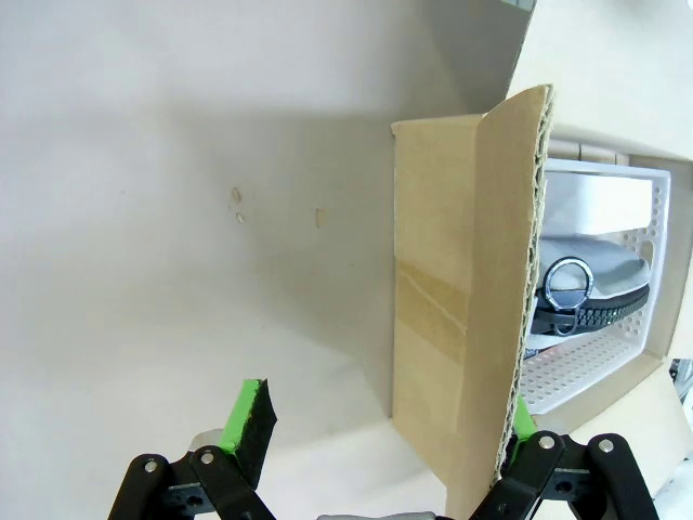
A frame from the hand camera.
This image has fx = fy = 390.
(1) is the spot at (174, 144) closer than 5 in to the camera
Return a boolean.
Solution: False
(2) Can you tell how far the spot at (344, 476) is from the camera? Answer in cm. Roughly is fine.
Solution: 34 cm.
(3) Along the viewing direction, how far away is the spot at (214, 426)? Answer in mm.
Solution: Roughly 270 mm from the viewpoint.
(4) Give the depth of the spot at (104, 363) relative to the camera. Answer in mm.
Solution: I'd estimate 225 mm.
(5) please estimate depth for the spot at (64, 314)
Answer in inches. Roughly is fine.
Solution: The depth is 8 in.
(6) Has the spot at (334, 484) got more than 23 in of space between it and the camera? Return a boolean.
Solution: False
